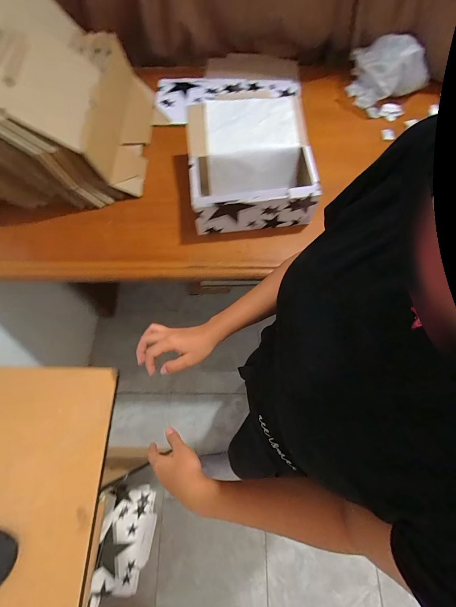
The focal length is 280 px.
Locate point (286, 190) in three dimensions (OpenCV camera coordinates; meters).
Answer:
(0.128, -0.246, 0.618)

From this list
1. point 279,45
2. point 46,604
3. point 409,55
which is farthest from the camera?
point 279,45

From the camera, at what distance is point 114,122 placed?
2.952 feet

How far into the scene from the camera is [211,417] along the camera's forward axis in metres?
1.261

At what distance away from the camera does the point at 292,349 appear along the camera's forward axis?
1.630 ft

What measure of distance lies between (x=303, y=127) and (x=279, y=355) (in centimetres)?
55.1

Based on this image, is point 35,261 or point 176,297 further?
point 176,297

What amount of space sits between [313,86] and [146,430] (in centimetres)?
144.3

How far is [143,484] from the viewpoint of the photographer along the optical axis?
973 mm

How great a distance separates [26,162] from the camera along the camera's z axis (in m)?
0.655

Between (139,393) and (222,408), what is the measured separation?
39.7 cm

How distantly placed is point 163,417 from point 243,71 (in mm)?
1404

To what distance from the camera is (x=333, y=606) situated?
3.383 feet

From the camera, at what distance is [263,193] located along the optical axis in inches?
24.09

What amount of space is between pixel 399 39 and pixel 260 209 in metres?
0.666

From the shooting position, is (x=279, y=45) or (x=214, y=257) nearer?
(x=214, y=257)

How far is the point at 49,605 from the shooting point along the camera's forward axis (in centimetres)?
48.5

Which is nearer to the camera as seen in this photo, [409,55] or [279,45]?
[409,55]

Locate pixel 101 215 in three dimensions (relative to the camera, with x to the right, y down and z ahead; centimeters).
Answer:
(-32.4, -22.5, 72.9)

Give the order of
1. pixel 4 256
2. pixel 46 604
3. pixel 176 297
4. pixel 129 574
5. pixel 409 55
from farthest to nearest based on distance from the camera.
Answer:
pixel 176 297 > pixel 129 574 > pixel 409 55 > pixel 4 256 > pixel 46 604

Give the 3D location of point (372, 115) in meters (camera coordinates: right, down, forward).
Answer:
(0.451, -0.589, 0.887)

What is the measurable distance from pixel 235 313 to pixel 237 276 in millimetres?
211

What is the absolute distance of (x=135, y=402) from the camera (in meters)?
1.293
